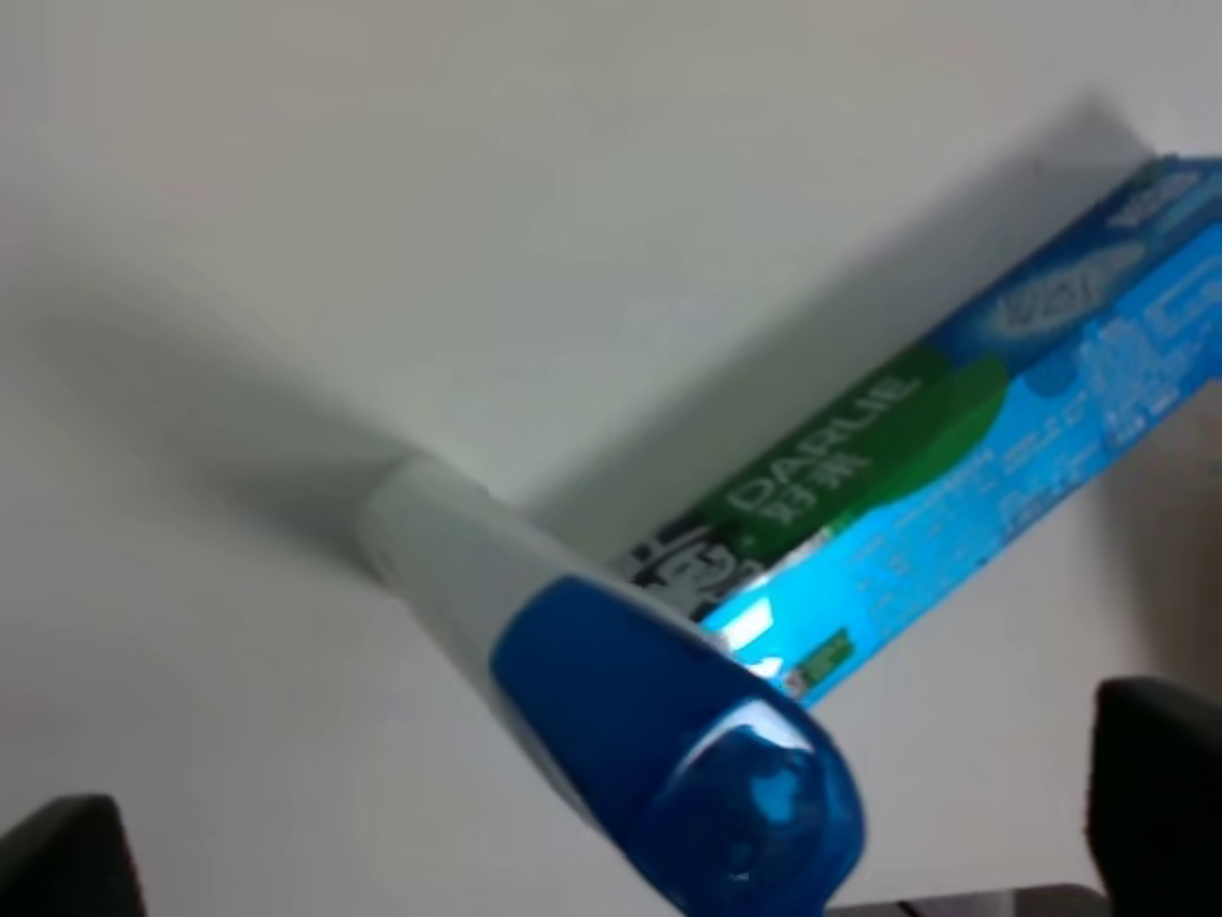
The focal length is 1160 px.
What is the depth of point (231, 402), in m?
0.280
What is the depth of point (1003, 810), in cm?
40.3
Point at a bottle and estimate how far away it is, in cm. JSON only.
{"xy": [592, 667], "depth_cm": 17.9}
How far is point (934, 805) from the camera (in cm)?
39.0
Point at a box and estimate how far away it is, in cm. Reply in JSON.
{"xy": [919, 459], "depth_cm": 30.6}
